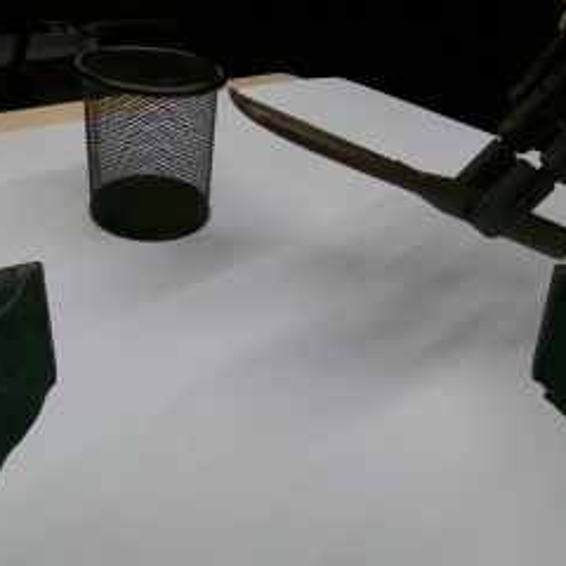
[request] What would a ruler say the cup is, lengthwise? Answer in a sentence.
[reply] My estimate is 12.5 cm.
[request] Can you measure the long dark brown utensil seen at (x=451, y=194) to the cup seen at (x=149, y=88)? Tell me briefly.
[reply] Roughly 16.6 cm in a straight line.
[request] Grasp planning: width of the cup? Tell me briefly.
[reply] Approximately 7.4 cm.
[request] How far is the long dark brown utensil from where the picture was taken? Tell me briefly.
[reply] Depth: 25.7 cm.
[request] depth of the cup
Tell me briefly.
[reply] About 27.1 cm.
